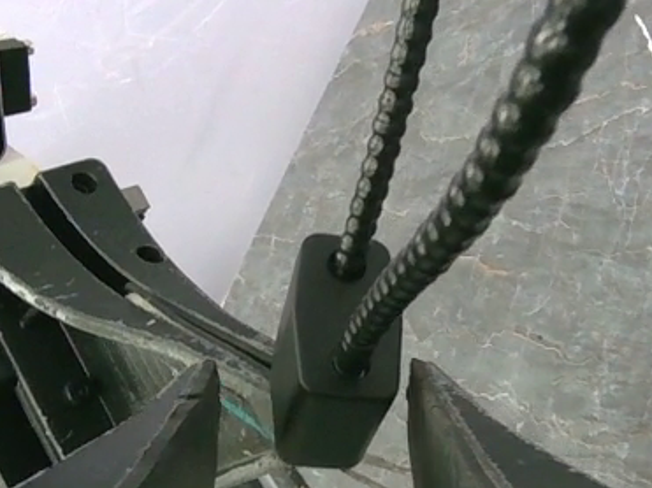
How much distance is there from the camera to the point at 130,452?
95mm

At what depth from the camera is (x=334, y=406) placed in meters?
0.121

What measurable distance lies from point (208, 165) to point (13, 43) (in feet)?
1.707

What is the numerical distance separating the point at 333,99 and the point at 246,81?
105 millimetres

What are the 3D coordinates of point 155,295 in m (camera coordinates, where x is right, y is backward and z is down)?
(-0.044, -0.195, 0.013)

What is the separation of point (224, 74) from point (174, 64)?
4.8cm

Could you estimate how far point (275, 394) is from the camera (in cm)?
13.5

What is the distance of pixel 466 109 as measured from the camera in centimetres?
50.4

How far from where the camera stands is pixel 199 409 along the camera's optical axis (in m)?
0.115

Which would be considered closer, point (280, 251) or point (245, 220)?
point (280, 251)

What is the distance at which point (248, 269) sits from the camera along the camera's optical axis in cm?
70.5

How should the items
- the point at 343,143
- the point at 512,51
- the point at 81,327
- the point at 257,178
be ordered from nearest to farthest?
1. the point at 81,327
2. the point at 512,51
3. the point at 343,143
4. the point at 257,178

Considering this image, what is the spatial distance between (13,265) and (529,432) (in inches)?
9.90

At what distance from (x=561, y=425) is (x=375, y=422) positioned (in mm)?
242

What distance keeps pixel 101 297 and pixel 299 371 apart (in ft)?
0.289

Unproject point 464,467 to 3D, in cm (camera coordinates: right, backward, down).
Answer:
(1.7, -9.2, 2.8)

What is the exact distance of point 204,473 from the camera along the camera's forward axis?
92 millimetres

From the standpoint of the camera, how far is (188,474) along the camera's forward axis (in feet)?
0.289

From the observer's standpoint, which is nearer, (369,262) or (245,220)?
(369,262)

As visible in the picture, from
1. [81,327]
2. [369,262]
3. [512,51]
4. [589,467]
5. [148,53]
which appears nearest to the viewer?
[369,262]

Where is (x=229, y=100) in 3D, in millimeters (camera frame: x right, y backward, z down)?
(-94, -749, -139)

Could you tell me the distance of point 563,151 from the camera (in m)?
0.410

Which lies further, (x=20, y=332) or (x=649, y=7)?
(x=649, y=7)
